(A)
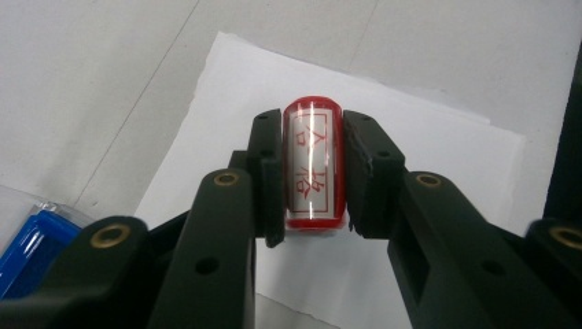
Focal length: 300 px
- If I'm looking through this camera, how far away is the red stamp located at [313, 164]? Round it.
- About 10 cm.
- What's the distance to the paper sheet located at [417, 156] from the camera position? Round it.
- About 14 cm.
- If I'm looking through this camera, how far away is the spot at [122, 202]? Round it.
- About 14 cm.
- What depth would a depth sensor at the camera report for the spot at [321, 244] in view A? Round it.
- About 13 cm.
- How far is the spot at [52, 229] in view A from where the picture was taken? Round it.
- About 12 cm.
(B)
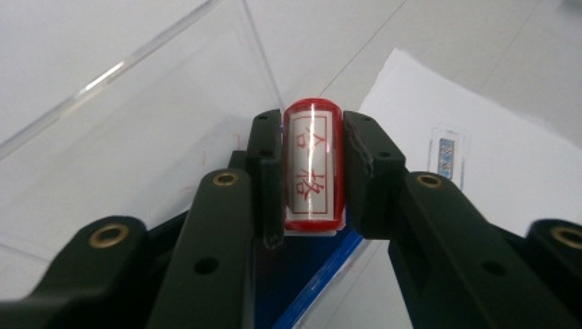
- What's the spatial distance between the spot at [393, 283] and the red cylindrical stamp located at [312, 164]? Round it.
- About 11 cm.
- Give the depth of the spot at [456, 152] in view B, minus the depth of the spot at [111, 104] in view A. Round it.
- 5 cm.
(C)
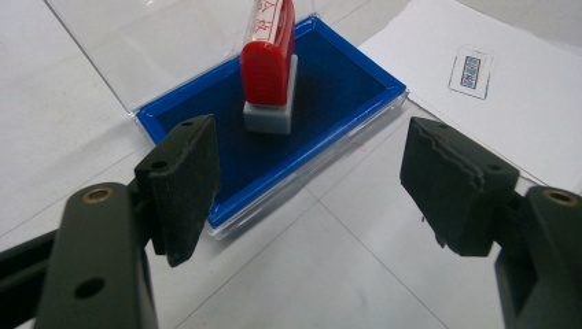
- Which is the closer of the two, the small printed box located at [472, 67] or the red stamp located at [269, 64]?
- The red stamp.
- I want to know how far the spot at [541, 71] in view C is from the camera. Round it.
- About 20 cm.
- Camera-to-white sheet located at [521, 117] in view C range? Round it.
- About 18 cm.
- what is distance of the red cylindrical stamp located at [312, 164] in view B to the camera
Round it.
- About 10 cm.
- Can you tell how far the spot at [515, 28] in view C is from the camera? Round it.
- About 22 cm.
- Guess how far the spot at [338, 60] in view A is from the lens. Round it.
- About 15 cm.
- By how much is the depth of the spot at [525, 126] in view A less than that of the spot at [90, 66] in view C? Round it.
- 6 cm.
